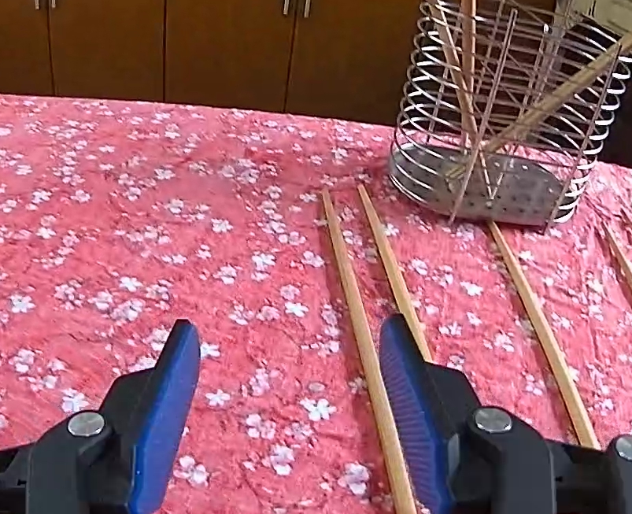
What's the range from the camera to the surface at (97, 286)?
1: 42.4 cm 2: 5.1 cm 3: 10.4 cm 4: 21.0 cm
4
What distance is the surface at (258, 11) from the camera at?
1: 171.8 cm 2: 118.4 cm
2
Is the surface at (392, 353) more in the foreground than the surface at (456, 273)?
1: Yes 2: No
1
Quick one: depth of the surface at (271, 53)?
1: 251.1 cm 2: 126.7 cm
2
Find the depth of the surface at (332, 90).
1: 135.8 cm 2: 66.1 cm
1
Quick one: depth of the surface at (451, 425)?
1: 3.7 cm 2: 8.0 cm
2
